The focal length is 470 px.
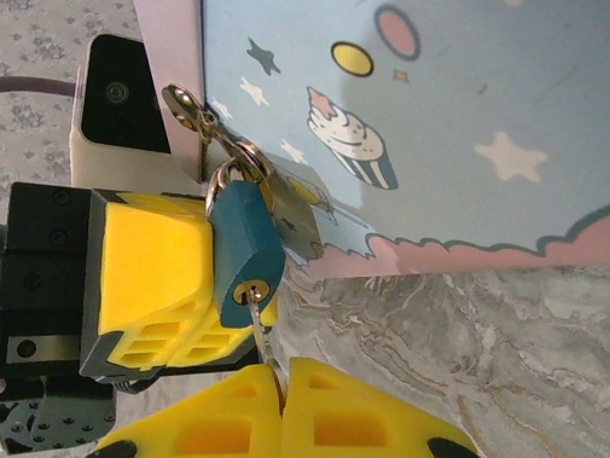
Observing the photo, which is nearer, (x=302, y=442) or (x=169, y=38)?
(x=302, y=442)

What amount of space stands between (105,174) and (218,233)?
0.09 metres

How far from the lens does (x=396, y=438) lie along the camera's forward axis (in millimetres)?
66

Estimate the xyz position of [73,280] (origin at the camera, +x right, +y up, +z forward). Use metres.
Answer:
(-0.082, -0.018, 0.163)

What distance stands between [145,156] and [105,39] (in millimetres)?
46

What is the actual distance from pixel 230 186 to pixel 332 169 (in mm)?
33

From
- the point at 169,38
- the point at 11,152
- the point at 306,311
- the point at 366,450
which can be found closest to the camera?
the point at 366,450

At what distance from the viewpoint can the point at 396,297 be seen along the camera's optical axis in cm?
23.8

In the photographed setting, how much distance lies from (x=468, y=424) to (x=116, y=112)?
7.11 inches

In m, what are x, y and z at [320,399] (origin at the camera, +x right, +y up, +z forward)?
(0.002, -0.027, 0.076)

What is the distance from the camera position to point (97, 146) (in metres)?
0.17

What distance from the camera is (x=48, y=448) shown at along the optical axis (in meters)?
0.26

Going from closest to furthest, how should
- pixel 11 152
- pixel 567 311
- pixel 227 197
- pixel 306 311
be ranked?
1. pixel 227 197
2. pixel 567 311
3. pixel 306 311
4. pixel 11 152

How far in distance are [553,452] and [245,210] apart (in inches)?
5.25

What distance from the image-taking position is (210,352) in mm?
140

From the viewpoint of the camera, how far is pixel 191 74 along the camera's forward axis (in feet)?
0.31

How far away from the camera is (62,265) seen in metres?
0.16

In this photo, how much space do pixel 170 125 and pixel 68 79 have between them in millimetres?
728

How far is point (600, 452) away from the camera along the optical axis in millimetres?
148

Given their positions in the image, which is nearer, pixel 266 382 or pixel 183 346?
pixel 266 382

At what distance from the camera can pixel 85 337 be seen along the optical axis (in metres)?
0.13

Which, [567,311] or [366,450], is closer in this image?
[366,450]

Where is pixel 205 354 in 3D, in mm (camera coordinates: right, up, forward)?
(-29, -37, 139)
